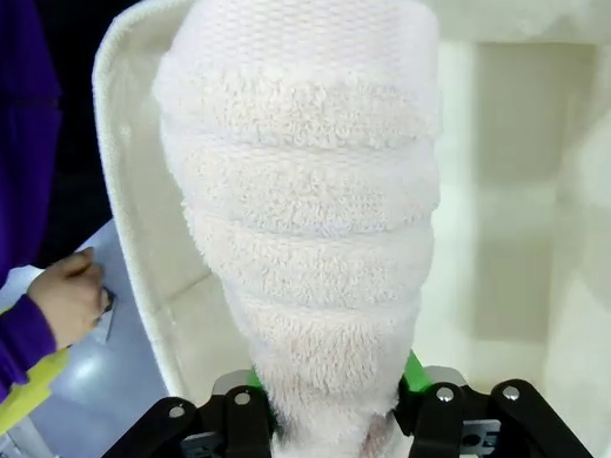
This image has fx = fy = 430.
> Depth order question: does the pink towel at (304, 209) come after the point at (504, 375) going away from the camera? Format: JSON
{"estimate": false}
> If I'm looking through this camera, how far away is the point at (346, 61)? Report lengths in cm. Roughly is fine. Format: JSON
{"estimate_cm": 8}
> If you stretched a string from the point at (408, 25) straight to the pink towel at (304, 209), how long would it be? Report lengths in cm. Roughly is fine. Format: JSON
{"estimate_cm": 4}
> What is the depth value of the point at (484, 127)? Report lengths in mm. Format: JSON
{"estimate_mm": 230}
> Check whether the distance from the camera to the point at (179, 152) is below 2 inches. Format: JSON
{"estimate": false}
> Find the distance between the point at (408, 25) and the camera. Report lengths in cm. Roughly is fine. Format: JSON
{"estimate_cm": 8}
